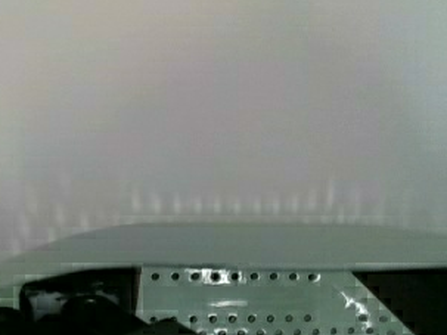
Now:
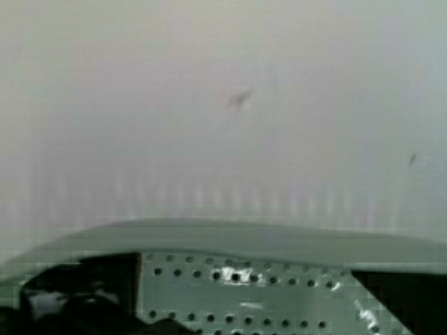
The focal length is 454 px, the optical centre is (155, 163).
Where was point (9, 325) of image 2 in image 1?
on the gripper
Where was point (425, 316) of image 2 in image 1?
on the gripper
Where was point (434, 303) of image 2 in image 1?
on the gripper
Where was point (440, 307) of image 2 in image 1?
on the gripper
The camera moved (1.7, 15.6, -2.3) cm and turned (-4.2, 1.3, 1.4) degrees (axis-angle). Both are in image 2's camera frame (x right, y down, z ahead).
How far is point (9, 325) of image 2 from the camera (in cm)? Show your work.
Same point in image 1: it moves with the camera, so can't triangulate
Depth by eye ≈ 9.2 cm
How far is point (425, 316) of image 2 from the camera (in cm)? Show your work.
Same point in image 1: it moves with the camera, so can't triangulate
Depth by eye ≈ 12.6 cm
